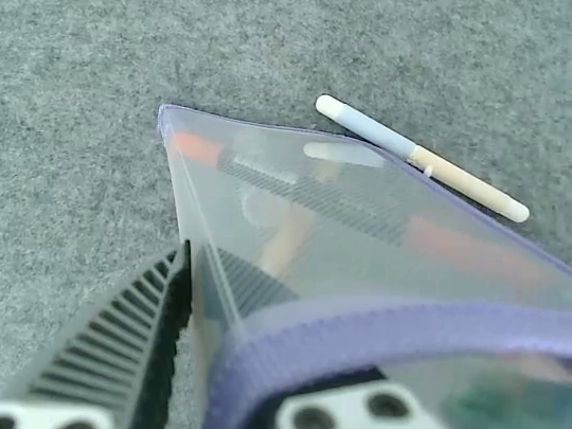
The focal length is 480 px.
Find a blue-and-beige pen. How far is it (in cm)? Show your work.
Pixel: (335, 109)
Endpoints: (317, 100), (526, 217)
Apparent size = √((526 - 317)² + (217 - 100)²) = 240 px
Actual size ≈ 14.0 cm
Distance from the camera = focal length × actual size / apparent size = 480 × 14.0 / 240 = 28.0 cm
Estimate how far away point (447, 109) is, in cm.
29.8
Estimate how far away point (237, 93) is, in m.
0.284
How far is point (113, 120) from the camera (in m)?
0.272
